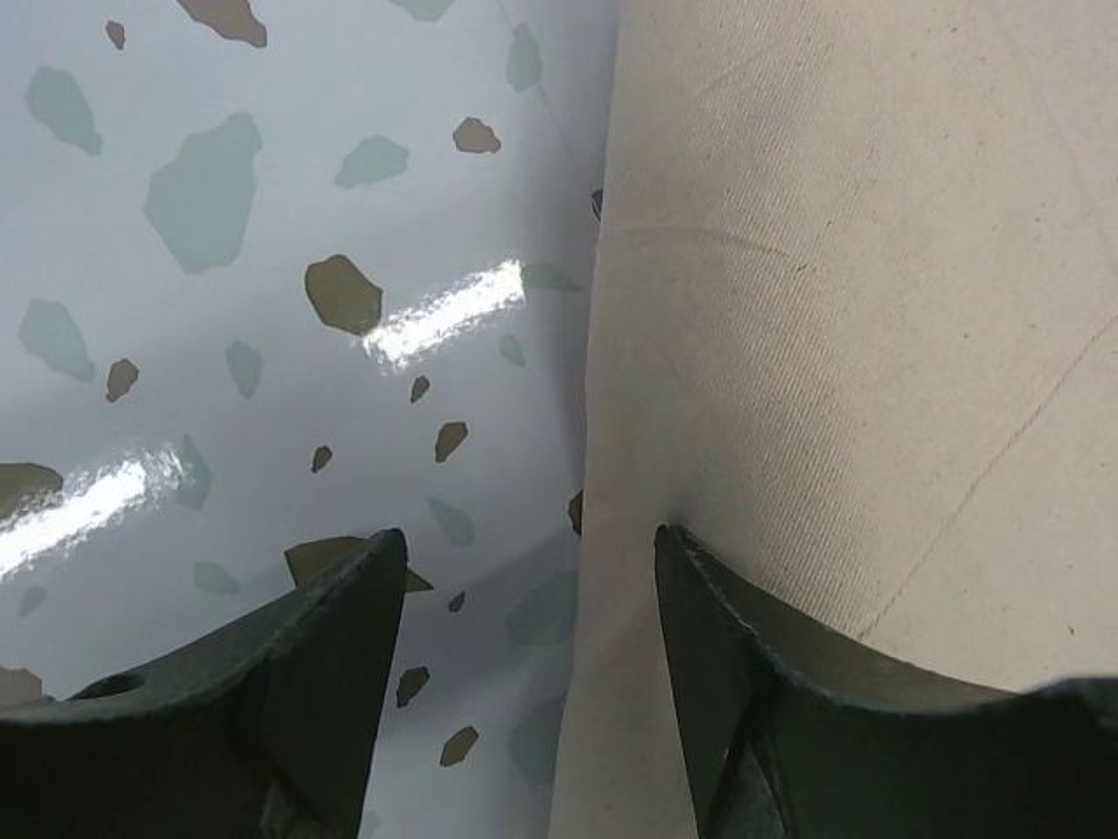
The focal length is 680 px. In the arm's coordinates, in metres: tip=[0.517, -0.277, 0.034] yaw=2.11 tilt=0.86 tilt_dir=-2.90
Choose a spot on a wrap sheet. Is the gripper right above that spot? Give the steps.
Wrap sheet: pixel (851, 376)
Where the gripper would land: (511, 523)
Error right in the image ≈ 0.057 m
Error up in the image ≈ 0.035 m
Image right, in the arm's axes = (cos(yaw), sin(yaw)) = (cos(2.11), sin(2.11)) = (-0.513, 0.858)
Image up, in the arm's axes = (-sin(yaw), cos(yaw)) = (-0.858, -0.513)
Move = error right · image right + error up · image up = 0.057 · (-0.513, 0.858) + 0.035 · (-0.858, -0.513) = (-0.059, 0.031) m
Target = tip + move = (0.517, -0.277) + (-0.059, 0.031) = (0.458, -0.246) m
Length of the move = √((-0.059)² + 0.031²) = 0.067 m
Lined up (within 0.02 m)? 0.067 ≥ 0.02, so no
